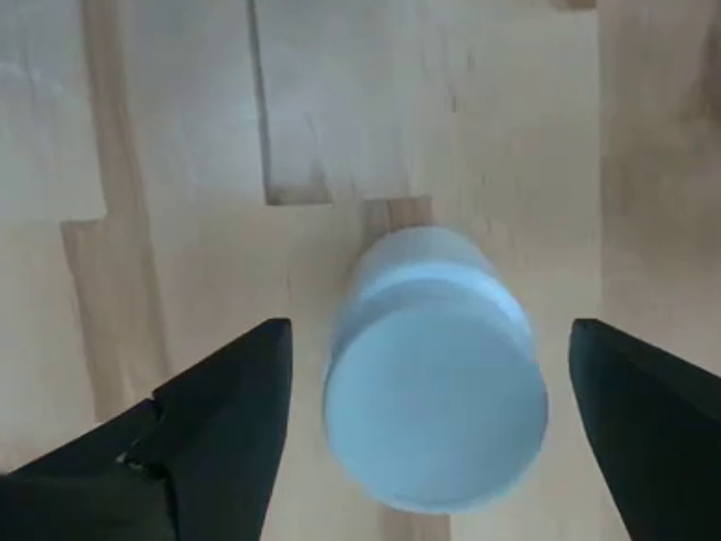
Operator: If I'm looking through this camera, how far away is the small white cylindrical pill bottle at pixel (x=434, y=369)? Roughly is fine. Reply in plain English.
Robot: It's 0.09 m away.
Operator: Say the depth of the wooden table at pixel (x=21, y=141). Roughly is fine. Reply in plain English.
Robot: Roughly 0.16 m from the viewpoint.
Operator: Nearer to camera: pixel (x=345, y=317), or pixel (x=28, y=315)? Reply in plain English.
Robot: The closer one is pixel (x=345, y=317).
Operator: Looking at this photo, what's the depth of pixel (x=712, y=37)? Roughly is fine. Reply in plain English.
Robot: I'd estimate 0.14 m.
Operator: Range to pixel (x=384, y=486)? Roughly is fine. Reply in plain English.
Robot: Looks like 0.10 m.
